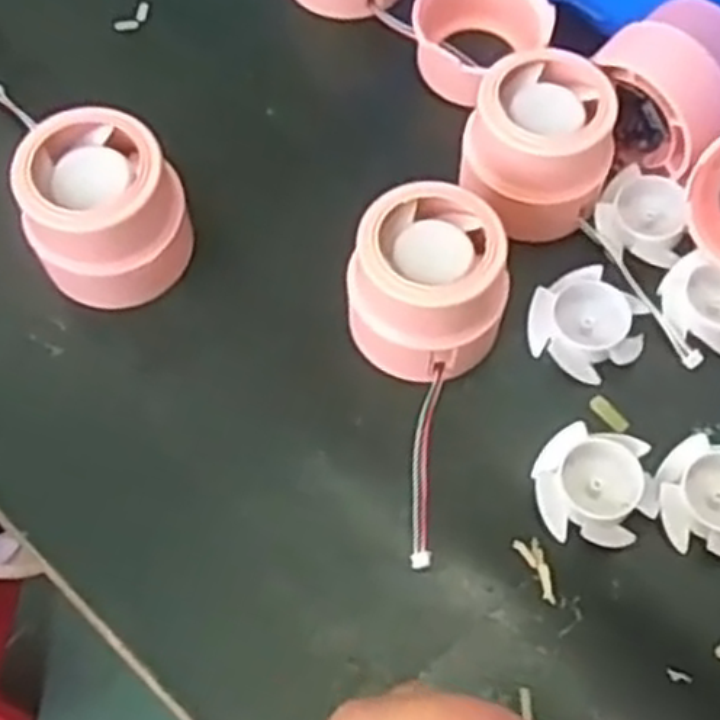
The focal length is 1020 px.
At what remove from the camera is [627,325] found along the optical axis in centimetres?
35.8

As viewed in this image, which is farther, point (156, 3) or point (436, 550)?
point (156, 3)

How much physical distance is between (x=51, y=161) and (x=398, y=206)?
11.6 centimetres

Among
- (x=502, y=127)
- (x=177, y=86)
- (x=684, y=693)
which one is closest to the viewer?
(x=684, y=693)

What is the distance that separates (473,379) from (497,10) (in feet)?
0.50

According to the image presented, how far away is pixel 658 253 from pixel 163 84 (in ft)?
0.68

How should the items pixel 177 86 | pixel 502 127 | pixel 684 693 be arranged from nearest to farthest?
pixel 684 693 → pixel 502 127 → pixel 177 86

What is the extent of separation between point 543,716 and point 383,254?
153 millimetres

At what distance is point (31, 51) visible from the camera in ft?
1.39

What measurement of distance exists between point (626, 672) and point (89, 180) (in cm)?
23.4

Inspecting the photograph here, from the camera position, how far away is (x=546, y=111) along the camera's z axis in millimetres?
361

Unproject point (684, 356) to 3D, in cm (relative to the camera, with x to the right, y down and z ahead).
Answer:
(11.5, -0.1, 35.7)

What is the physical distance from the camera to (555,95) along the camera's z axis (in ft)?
1.20

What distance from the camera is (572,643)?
0.31 meters

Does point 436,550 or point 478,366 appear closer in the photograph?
point 436,550

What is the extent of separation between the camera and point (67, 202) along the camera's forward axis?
1.116 ft

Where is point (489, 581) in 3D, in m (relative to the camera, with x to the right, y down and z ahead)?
(0.042, 0.071, 0.321)

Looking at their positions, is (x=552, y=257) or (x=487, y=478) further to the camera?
(x=552, y=257)

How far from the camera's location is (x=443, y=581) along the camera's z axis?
0.32m

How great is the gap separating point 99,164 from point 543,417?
17.2cm

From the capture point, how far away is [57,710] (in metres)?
1.02

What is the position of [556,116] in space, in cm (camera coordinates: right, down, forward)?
(7.0, -8.6, 36.0)

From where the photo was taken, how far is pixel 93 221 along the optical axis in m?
0.33
